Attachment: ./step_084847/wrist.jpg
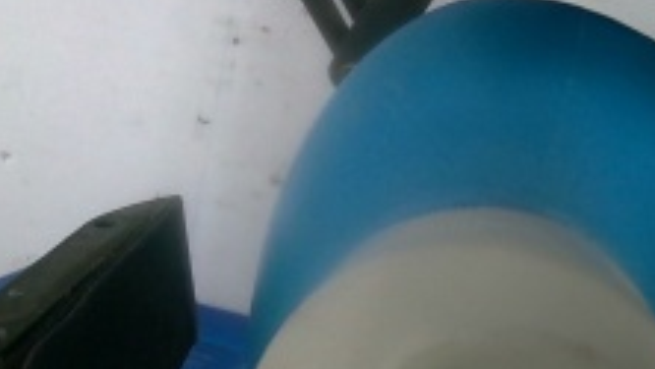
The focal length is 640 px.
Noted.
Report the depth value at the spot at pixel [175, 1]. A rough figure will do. 35 cm
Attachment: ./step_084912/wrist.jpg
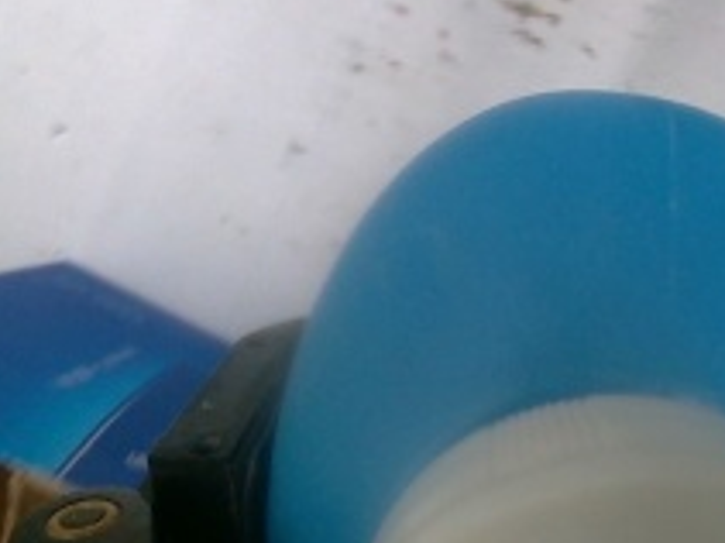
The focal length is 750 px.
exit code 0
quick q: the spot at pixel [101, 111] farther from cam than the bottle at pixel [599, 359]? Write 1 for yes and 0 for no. 1
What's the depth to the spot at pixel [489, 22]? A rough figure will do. 34 cm
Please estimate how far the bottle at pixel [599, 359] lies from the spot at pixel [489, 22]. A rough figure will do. 29 cm
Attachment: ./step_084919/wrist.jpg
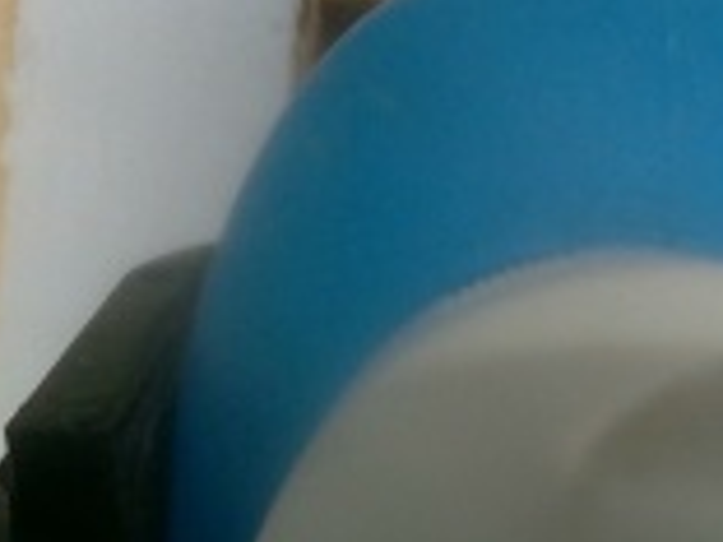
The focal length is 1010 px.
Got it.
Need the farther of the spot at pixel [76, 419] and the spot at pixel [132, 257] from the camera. the spot at pixel [132, 257]
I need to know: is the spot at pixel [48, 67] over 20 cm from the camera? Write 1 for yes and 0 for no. 1
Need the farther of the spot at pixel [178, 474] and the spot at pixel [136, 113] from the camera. the spot at pixel [136, 113]
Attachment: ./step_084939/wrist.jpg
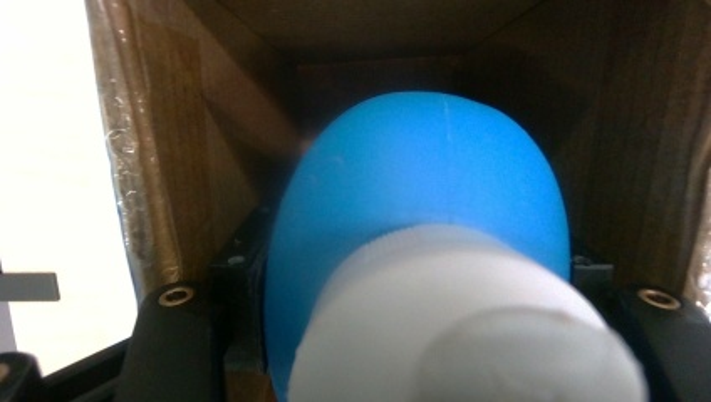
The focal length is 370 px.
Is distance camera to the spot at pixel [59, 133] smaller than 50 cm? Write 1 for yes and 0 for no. 1
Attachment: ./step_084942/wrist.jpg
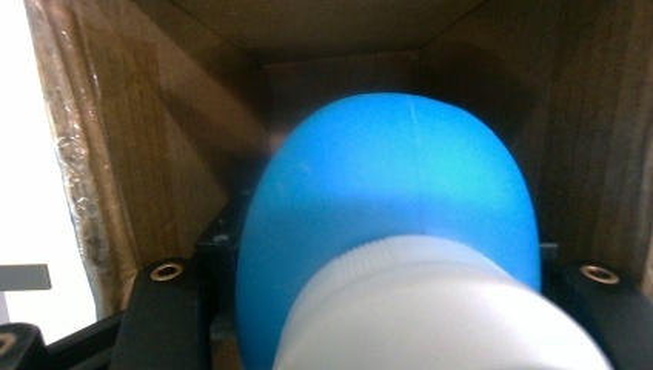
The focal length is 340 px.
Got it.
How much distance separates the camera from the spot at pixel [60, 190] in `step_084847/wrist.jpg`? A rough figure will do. 39 cm
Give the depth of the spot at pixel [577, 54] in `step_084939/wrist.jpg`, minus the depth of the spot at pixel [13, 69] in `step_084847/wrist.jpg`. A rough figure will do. -28 cm
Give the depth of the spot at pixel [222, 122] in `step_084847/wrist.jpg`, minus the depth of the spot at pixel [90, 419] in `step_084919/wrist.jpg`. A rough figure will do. 27 cm
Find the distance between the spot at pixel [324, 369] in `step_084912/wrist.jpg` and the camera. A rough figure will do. 9 cm
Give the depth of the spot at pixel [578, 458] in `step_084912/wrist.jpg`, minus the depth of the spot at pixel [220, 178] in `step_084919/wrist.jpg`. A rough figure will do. -33 cm
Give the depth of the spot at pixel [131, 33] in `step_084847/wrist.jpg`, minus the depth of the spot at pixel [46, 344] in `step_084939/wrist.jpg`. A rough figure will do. 9 cm
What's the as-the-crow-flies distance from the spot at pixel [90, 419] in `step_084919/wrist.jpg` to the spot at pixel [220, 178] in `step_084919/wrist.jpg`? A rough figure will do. 32 cm
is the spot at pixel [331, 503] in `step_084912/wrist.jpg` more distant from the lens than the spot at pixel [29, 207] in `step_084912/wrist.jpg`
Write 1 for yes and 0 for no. 0
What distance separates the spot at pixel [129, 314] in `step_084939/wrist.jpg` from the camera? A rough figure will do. 26 cm
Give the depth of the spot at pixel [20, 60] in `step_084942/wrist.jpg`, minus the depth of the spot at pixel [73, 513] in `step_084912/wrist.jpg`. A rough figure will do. 14 cm
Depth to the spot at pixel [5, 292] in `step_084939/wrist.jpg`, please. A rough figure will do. 26 cm
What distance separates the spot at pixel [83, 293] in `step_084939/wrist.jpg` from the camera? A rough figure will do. 26 cm
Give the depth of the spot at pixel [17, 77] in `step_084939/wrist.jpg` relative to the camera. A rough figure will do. 23 cm
